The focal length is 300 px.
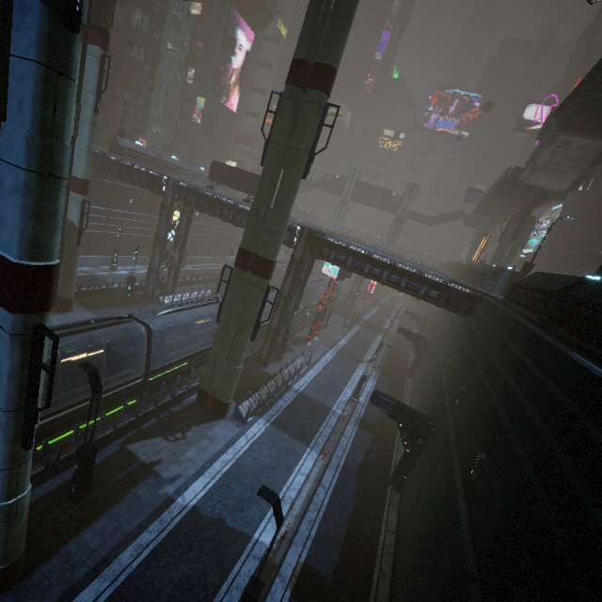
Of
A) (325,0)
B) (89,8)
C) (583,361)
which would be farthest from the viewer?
(89,8)

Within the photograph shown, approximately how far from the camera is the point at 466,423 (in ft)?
42.3

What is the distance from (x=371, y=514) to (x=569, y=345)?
12610 millimetres

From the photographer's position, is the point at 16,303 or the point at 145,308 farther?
the point at 145,308

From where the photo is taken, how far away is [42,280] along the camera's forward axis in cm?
632

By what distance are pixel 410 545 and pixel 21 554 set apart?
13.8 metres

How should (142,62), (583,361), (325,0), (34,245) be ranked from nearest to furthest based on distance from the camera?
(34,245) < (583,361) < (325,0) < (142,62)

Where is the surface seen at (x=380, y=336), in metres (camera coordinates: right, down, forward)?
(11.93, 5.30, 45.19)

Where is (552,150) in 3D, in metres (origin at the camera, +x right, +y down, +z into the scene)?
(23.04, -13.82, 27.56)

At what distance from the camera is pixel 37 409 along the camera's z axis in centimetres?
696

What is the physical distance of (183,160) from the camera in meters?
58.8

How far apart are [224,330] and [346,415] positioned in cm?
1201

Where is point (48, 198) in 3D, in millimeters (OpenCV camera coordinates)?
(-4900, -1998, 5840)

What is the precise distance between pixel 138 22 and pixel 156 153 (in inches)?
798

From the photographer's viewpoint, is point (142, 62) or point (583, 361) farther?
point (142, 62)

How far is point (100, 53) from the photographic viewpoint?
733 inches

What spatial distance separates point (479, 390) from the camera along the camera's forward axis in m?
12.5

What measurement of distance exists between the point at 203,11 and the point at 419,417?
227ft

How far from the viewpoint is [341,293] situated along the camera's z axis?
233 feet

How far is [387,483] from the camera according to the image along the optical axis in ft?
58.7

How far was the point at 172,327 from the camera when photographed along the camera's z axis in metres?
20.0

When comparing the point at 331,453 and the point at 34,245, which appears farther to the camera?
the point at 331,453

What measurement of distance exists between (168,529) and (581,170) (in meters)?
40.9
